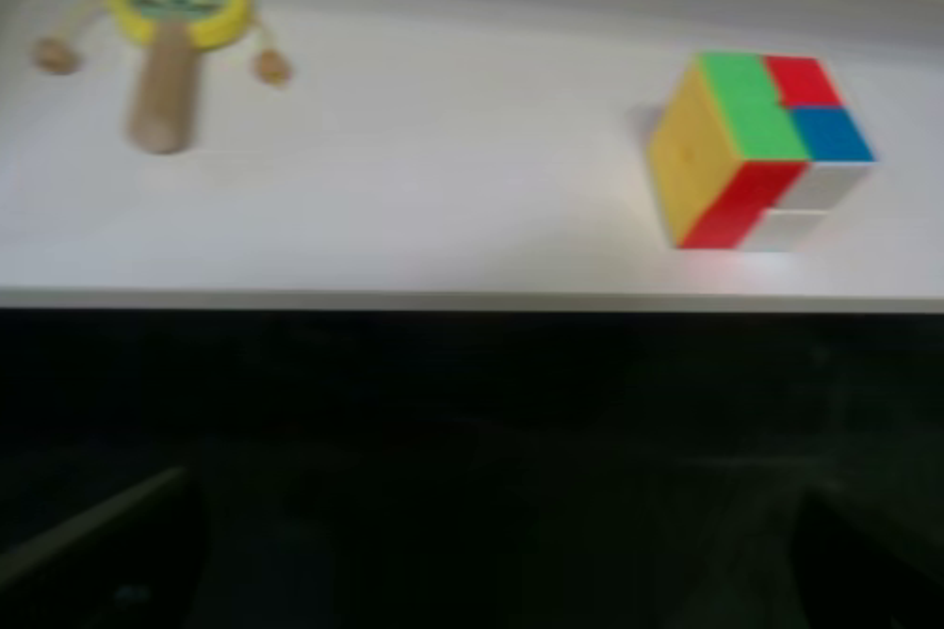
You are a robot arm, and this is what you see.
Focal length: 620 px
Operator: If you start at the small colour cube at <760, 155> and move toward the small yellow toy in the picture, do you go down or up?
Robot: up
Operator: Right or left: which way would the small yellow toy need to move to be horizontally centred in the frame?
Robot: right
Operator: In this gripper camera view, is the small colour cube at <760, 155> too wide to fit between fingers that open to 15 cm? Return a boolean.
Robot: false
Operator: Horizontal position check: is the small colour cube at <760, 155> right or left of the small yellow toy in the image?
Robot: right
